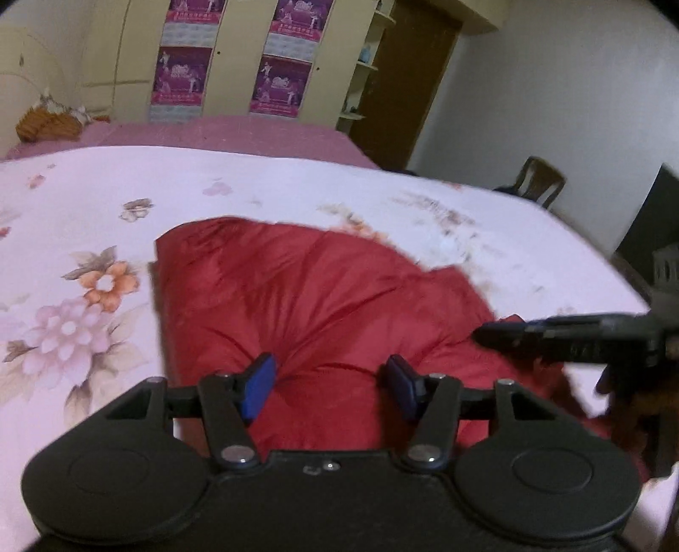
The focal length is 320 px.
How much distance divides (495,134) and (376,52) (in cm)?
128.7

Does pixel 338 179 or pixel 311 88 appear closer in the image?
pixel 338 179

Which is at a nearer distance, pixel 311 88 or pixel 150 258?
pixel 150 258

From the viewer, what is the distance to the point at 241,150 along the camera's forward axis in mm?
1229

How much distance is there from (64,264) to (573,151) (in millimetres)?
2624

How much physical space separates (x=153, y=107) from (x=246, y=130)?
0.90m

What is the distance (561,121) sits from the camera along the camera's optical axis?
1.68m

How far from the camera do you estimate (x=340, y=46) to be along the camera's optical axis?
6.052 ft

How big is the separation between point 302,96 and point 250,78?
0.42 m

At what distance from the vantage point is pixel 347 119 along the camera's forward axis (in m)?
2.65

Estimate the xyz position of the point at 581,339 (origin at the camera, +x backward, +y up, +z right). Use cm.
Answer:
(-17.1, -3.6, 17.4)

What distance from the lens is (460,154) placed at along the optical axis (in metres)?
2.67

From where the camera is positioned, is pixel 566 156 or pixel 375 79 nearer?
pixel 566 156

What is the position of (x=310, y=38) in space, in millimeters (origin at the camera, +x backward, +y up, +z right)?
(-1736, 1771, -167)

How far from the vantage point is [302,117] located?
2180 millimetres

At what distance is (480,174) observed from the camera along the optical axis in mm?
2505

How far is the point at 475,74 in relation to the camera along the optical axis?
90.16 inches

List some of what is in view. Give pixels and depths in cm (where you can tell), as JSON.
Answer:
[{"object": "brown door", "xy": [408, 85], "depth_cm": 258.8}, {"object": "red padded garment", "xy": [323, 289]}, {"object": "pink sheet", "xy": [221, 136], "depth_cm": 132.1}, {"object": "chair", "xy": [539, 181], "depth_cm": 194.3}, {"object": "floral bedspread", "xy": [106, 204], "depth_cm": 28.0}]
